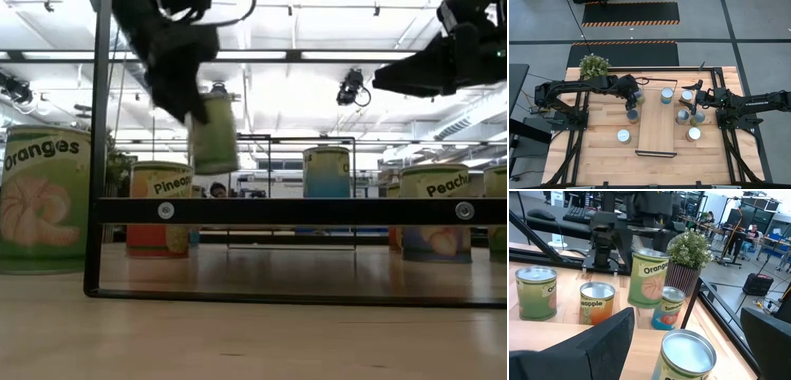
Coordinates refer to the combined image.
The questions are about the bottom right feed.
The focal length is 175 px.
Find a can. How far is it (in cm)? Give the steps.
Position in the image: (686, 354)
Endpoints: (659, 354), (716, 354)
Apparent span = 716 - 659 = 57 px
Real span ≈ 7.0 cm
Distance = focal length × real span / apparent span = 175 × 7.0 / 57 = 21.5 cm
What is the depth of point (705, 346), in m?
0.22
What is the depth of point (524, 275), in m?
0.34
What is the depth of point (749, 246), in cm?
453.9
